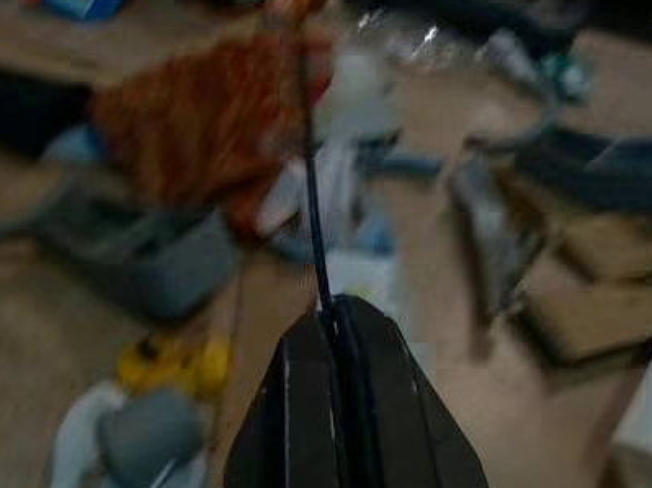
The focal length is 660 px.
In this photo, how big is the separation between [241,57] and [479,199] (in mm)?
129

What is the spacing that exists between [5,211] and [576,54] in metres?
0.416

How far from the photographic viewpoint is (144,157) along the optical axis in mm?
313

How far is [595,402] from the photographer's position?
257 millimetres

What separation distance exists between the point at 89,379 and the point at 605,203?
25.7 centimetres

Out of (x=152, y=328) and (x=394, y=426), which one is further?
(x=152, y=328)

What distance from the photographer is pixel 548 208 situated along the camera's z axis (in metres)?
0.337

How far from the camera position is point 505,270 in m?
0.280

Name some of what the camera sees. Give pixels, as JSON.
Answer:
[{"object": "thin black strip", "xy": [312, 181]}]

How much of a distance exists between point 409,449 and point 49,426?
0.189m

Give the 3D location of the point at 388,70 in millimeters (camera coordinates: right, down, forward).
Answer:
(45, -126, 483)

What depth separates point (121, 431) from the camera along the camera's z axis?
19.8 centimetres

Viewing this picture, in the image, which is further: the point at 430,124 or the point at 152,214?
the point at 430,124

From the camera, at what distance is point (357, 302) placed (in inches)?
3.85

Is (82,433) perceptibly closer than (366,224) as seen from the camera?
Yes

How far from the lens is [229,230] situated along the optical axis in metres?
0.293

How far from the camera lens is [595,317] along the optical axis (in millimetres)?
272

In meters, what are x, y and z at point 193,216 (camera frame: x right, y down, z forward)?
(-0.055, -0.012, 0.270)
